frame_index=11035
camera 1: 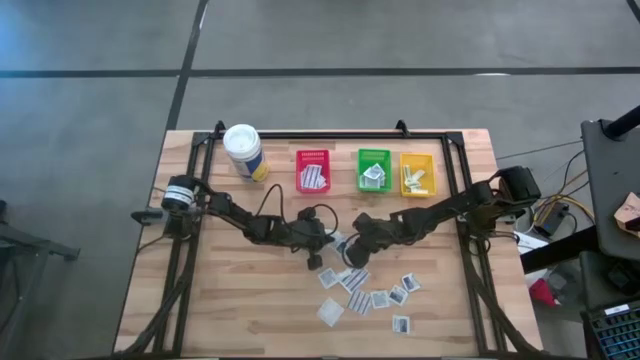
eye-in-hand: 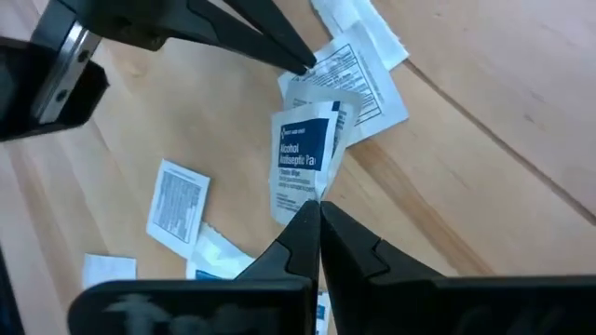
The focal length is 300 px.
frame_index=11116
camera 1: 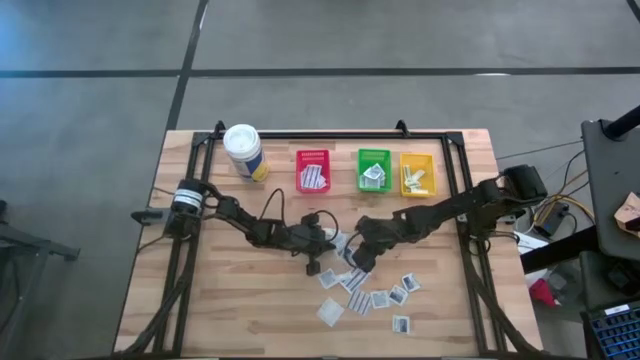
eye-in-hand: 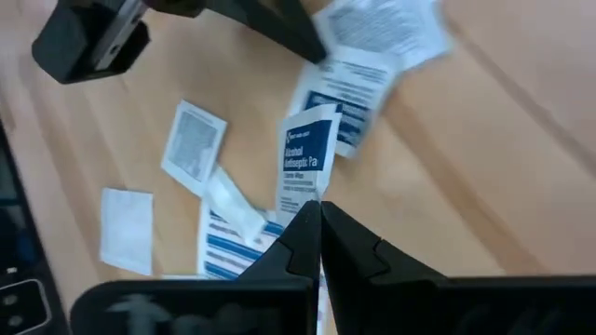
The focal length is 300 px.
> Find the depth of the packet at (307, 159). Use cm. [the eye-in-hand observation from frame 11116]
11.8
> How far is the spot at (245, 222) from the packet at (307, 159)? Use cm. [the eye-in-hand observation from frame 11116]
7.5
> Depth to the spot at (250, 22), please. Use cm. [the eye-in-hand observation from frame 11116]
13.8
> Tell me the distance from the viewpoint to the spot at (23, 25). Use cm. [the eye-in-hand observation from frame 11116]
31.5
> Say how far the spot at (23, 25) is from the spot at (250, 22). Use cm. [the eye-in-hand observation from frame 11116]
32.9
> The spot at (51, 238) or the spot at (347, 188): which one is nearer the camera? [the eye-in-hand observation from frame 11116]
spot at (347, 188)
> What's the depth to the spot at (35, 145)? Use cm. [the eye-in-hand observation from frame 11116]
30.0
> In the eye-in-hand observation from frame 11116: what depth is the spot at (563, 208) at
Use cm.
10.9
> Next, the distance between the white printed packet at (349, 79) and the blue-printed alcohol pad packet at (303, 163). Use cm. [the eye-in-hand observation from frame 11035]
5.0
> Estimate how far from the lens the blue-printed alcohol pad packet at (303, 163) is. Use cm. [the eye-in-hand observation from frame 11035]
11.8
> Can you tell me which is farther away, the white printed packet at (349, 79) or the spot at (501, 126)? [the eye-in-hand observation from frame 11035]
white printed packet at (349, 79)
